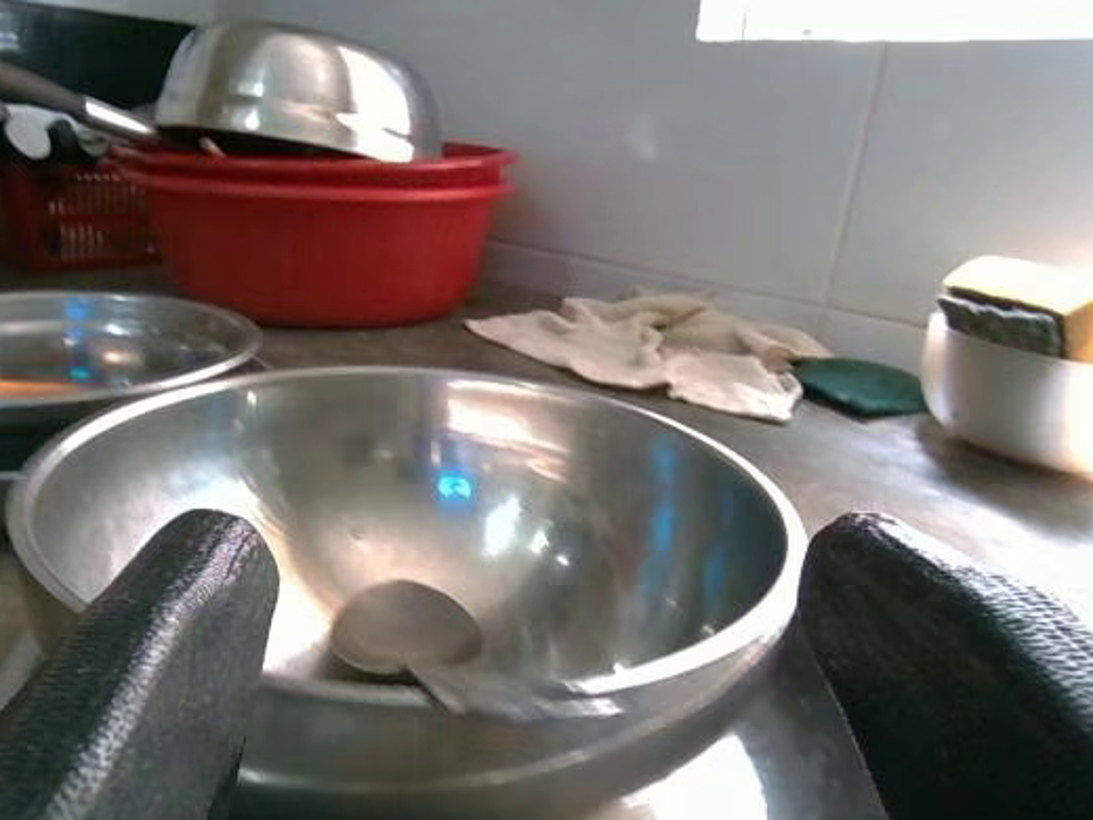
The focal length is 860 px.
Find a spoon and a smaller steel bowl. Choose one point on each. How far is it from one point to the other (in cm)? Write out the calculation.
Spoon: at (402, 629), depth ≈ 21.2 cm
Smaller steel bowl: at (299, 85), depth ≈ 54.1 cm
Difference in the image plane ≈ 30.0 cm
Depth difference = 54.1 − 21.2 = 32.9 cm
Total distance = √(difference in the image plane² + depth difference²) = √(30.0² + 32.9²) = 44.5 cm
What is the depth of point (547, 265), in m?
0.707
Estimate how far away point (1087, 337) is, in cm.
35.2
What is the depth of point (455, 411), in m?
0.224
